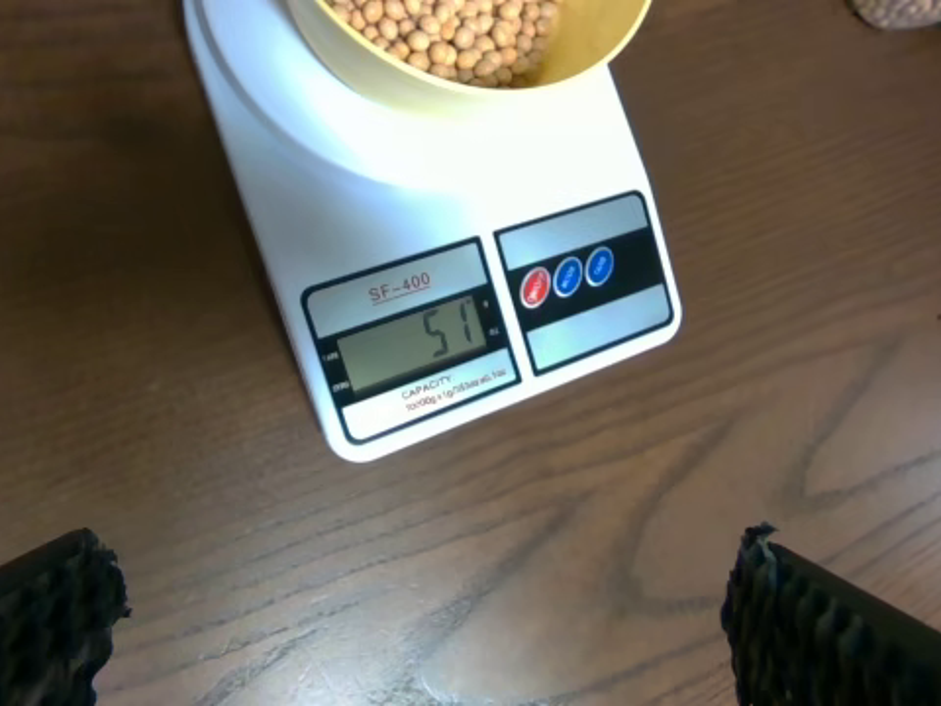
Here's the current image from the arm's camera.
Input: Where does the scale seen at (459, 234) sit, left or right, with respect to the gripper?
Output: right
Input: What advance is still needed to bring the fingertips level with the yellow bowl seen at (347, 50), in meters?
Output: 0.112
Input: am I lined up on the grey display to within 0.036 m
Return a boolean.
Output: True
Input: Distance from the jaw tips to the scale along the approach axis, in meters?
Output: 0.150
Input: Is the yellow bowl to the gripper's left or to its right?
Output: left
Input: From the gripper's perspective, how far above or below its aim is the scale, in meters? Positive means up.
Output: +0.011
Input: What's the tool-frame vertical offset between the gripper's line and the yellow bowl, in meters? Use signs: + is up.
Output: +0.070
